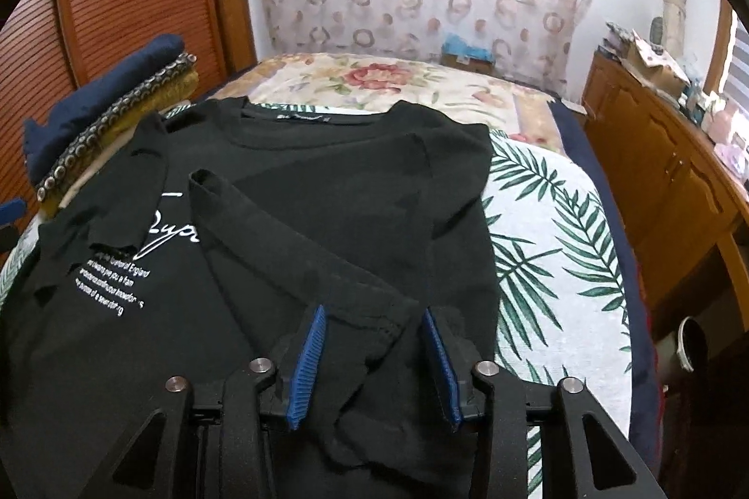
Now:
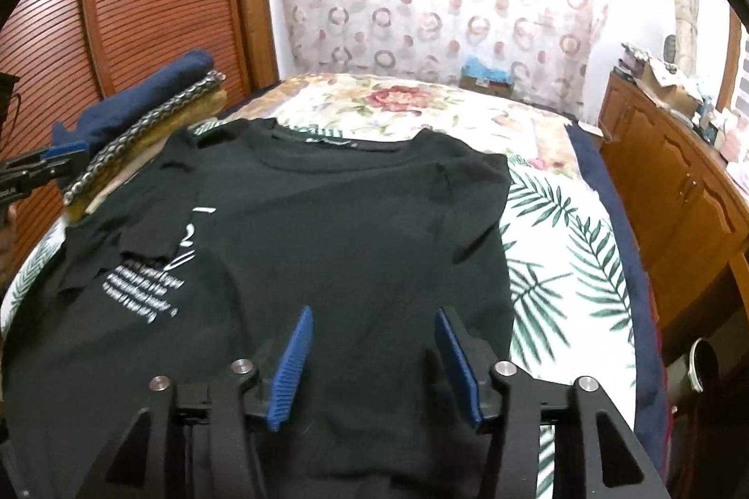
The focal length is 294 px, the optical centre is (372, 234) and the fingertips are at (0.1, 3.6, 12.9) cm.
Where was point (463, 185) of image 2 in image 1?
[442, 156]
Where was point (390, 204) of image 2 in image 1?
[364, 179]
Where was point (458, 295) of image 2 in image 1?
[438, 272]
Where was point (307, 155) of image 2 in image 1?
[277, 132]
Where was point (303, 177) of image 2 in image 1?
[273, 155]
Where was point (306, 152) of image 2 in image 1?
[277, 129]
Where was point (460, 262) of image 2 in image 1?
[441, 238]
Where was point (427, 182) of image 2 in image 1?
[402, 155]
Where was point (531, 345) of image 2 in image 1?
[519, 328]
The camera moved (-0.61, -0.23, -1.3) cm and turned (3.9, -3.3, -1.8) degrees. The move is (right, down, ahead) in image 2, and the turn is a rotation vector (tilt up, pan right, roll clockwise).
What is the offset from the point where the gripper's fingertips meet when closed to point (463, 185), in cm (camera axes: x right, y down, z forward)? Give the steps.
Match in image 1: (442, 156)
Lens distortion: small
Without the rotation = (442, 156) rotated by (-3.9, 3.3, 1.8) degrees = (461, 179)
Shift in y = 179 - 185 = -6 px, too small to triangulate
Depth by eye ≈ 21.5 cm
Right of the camera ≈ 7.0 cm
Down from the camera ≈ -3.8 cm
Offset = (right, down, depth) - fingertips = (7.0, -3.8, 21.5) - (0.1, 3.6, 12.9) = (6.9, -7.4, 8.6) cm
Is that point where the fingertips would close? no
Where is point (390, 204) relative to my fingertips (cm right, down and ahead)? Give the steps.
Match in image 1: (364, 179)
Lens distortion: small
Without the rotation = (364, 179) rotated by (-3.9, 3.3, 1.8) degrees = (382, 200)
Shift in x = 382 - 390 = -8 px, too small to triangulate
Depth by eye ≈ 20.5 cm
Right of the camera = (x - centre x) * depth / focal length = (390 - 372) * 20.5 / 294 = 1.3 cm
Down from the camera = (y - centre y) * depth / focal length = (204 - 234) * 20.5 / 294 = -2.1 cm
Offset = (right, down, depth) - fingertips = (1.3, -2.1, 20.5) - (0.1, 3.6, 12.9) = (1.2, -5.7, 7.6) cm
Is that point where the fingertips would close? no
